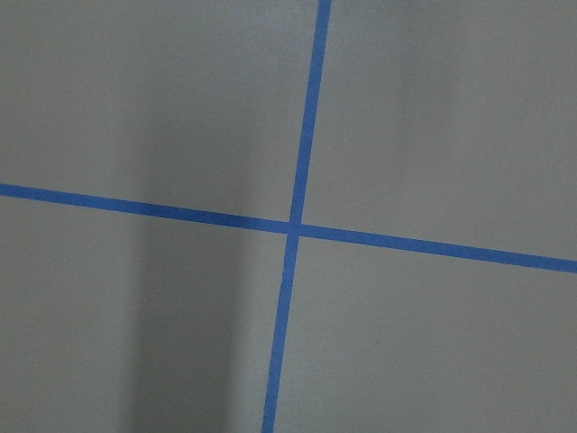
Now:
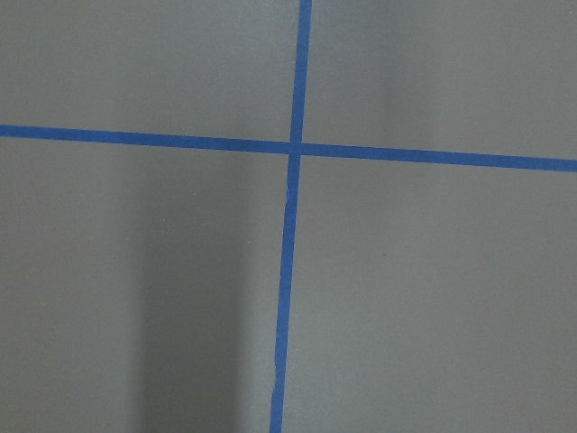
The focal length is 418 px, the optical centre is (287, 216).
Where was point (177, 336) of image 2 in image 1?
[163, 406]
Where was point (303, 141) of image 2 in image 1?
[302, 222]
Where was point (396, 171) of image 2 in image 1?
[395, 259]
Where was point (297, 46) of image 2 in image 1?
[304, 124]
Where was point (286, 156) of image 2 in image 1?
[284, 236]
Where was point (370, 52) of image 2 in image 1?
[378, 136]
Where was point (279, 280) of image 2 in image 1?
[268, 360]
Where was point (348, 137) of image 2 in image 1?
[349, 221]
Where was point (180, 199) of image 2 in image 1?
[174, 272]
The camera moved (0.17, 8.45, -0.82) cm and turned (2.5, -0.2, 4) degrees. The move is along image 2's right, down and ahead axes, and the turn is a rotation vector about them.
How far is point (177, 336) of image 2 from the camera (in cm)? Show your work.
Same point in image 1: (163, 406)
Lens distortion: small
Without the rotation = (163, 406) rotated by (-2.5, 0.2, -4) degrees = (176, 437)
Disparity in y = 437 - 336 = 101 px
Pixels from centre = 437 - 216 = 221 px
Depth = (focal length * move down - pixels from centre * move ahead) / disparity = (418 * 8.45 - 221 * (-0.82)) / 101 = (3532.1 - (-181.22)) / 101 = 3713.32 / 101 = 36.8 cm
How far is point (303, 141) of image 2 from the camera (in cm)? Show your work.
Same point in image 1: (302, 222)
Lens distortion: small
Without the rotation = (302, 222) rotated by (-2.5, 0.2, -4) degrees = (305, 239)
Disparity in y = 239 - 141 = 98 px
Pixels from centre = 239 - 216 = 23 px
Depth = (focal length * move down - pixels from centre * move ahead) / disparity = (418 * 8.45 - 23 * (-0.82)) / 98 = (3532.1 - (-18.86)) / 98 = 3550.96 / 98 = 36.2 cm
